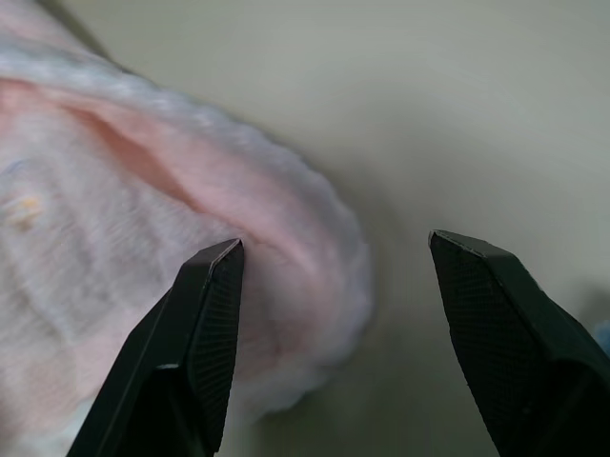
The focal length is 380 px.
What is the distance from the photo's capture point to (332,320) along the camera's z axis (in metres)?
0.10

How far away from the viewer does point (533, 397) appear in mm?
60

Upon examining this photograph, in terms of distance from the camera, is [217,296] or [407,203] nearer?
[217,296]

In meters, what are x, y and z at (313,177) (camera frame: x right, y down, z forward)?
(0.004, -0.015, 0.109)

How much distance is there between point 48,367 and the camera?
9.1 centimetres

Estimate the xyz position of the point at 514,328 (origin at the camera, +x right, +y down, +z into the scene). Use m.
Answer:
(0.037, 0.017, 0.064)

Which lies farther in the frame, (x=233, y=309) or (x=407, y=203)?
(x=407, y=203)

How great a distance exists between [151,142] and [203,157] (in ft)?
0.05

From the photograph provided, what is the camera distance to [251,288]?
103mm

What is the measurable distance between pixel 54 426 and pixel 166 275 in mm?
46

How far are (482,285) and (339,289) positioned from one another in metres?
0.04

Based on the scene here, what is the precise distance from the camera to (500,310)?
6.8 cm

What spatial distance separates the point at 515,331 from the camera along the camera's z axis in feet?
0.21

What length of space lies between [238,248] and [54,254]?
44 millimetres

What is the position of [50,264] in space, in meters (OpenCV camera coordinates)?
(-0.061, 0.009, 0.090)

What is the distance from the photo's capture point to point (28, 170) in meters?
0.10

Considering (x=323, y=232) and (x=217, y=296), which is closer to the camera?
(x=217, y=296)

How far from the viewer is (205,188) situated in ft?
0.33

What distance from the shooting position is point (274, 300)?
0.335 ft

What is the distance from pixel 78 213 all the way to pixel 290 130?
64 millimetres

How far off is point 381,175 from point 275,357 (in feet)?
0.21
